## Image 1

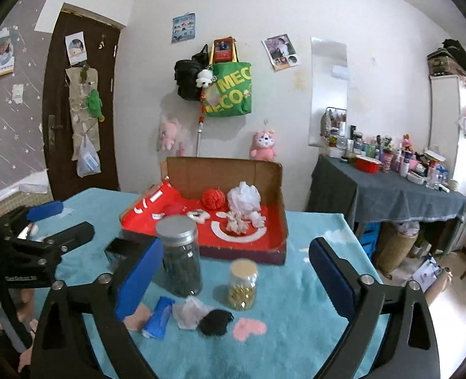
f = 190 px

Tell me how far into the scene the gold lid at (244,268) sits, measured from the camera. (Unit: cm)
23.9
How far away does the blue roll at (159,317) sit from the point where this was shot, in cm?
20.8
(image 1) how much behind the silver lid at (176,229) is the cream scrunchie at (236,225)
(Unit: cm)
18.9
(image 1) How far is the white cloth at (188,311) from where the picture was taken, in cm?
22.3
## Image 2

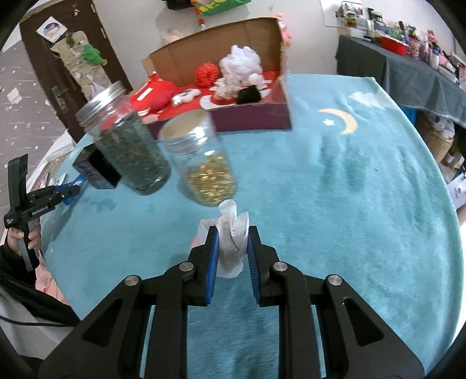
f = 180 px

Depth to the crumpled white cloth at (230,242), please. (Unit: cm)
11.8
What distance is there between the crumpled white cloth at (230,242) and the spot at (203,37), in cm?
45.0
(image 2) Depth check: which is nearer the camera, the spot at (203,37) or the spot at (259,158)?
spot at (259,158)
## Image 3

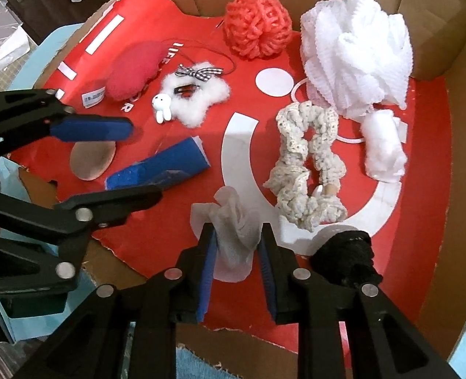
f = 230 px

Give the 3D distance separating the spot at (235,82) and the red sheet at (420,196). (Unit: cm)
17.3
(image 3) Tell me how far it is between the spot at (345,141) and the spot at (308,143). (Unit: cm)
4.3
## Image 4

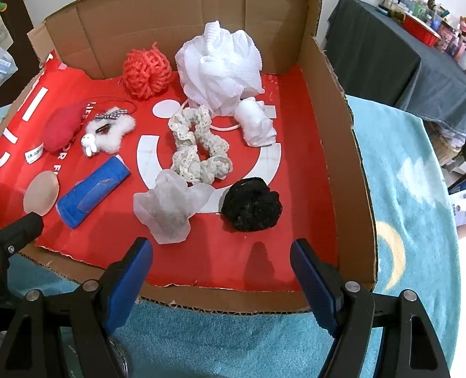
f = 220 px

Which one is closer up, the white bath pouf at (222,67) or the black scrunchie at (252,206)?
black scrunchie
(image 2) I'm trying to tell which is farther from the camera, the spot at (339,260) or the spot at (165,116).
spot at (165,116)
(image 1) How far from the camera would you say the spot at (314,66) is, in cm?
109.9
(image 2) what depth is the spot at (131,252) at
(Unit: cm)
15.5
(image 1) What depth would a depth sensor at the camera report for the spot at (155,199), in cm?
52.1
